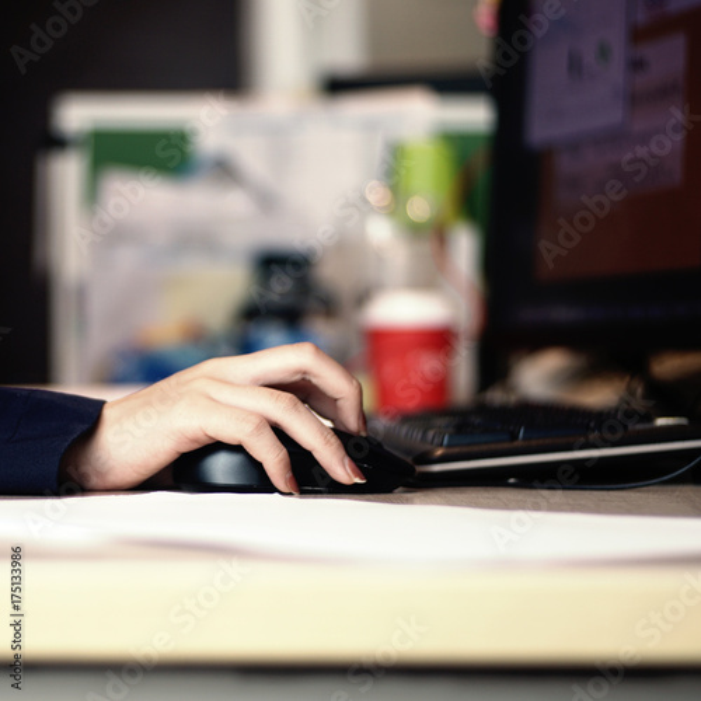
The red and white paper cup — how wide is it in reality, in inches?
3.0 inches
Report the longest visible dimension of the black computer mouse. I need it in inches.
4.4 inches
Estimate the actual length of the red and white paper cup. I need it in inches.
4.2 inches
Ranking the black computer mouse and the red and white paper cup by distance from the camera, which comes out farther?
The red and white paper cup
